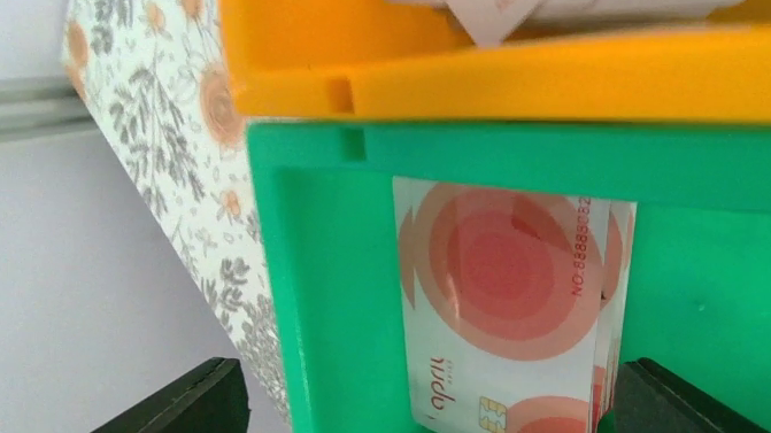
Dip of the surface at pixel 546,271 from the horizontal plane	6°
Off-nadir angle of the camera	44°
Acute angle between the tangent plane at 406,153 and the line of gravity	81°
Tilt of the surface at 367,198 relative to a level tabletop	87°
